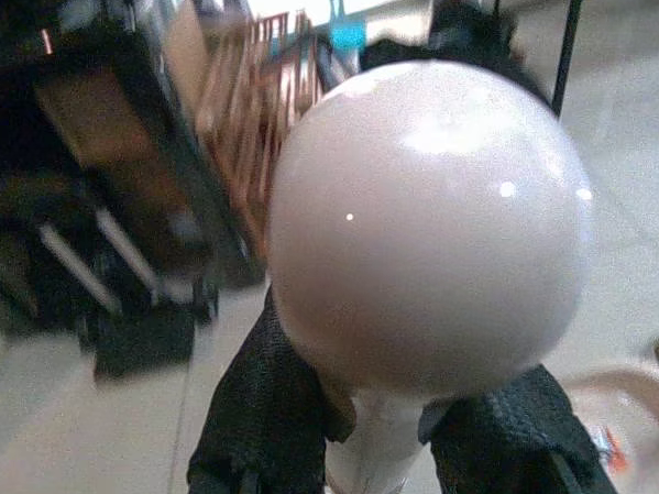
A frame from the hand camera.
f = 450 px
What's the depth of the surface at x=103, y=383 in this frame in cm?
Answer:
Roughly 98.7 cm.
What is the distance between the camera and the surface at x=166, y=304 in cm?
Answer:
Roughly 102.2 cm from the viewpoint.
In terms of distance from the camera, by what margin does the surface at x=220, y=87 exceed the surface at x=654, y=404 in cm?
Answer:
Approximately 25.3 cm.
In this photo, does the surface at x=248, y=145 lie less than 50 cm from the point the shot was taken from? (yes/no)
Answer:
no
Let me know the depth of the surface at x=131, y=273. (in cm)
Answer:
98.3 cm from the camera.
